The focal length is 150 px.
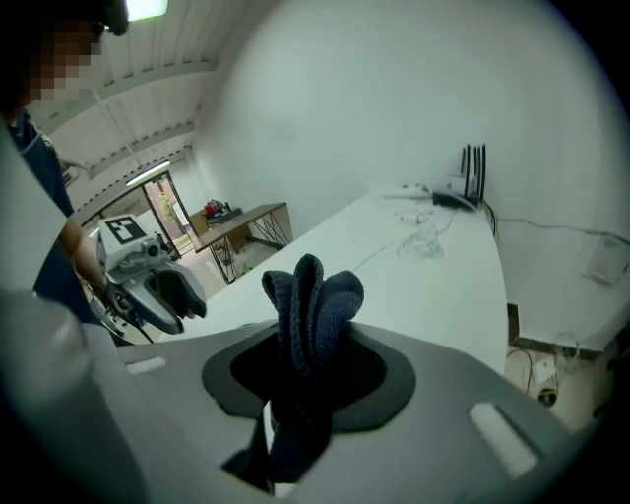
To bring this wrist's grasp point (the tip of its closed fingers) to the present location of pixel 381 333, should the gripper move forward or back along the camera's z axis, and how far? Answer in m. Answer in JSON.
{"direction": "back", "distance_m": 0.030}

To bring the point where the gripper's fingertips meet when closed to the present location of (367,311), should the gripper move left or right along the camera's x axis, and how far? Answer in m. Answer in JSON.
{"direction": "right", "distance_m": 0.101}

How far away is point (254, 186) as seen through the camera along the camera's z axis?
1760mm

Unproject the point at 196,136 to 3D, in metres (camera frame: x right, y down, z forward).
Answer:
(-2.496, -2.367, 2.237)

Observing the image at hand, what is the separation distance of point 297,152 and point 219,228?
1.109 m

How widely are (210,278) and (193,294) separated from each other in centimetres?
249.9

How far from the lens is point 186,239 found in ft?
12.200

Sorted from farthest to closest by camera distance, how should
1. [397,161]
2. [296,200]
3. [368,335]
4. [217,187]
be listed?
[217,187]
[296,200]
[397,161]
[368,335]

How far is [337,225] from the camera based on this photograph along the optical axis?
575mm

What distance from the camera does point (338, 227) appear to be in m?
0.553

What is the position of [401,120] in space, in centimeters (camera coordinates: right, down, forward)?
(43.8, -63.3, 54.5)

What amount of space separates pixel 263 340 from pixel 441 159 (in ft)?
3.031

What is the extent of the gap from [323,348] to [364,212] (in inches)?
24.35

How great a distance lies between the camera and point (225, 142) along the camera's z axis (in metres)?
1.650

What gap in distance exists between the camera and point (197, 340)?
0.193 ft

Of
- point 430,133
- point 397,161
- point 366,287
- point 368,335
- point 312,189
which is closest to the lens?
point 368,335

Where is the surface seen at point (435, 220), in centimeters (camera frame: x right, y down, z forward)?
(39.3, -8.4, 39.7)

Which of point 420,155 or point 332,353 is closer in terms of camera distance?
point 332,353

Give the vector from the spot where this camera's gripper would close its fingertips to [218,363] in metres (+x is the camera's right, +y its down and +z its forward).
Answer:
(-0.034, -0.002, -0.058)

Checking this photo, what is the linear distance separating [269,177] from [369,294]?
5.228 feet

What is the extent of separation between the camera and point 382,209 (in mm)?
596

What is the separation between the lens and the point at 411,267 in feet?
0.944

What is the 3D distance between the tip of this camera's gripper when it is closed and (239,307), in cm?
29.8

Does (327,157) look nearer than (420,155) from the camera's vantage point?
No

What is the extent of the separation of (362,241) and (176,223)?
519.8 centimetres

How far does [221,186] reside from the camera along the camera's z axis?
2.391 meters

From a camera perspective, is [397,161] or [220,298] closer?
[220,298]
